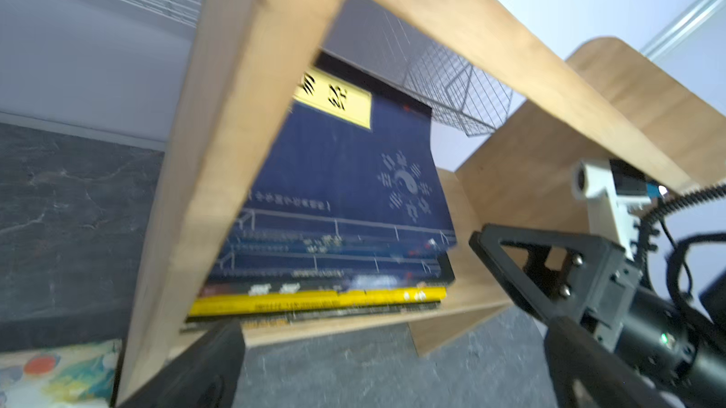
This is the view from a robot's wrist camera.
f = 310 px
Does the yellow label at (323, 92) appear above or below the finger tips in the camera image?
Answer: above
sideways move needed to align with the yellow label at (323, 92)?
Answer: left by 1.8in
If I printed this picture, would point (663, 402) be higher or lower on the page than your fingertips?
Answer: lower
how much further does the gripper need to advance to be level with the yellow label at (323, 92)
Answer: about 6.9in
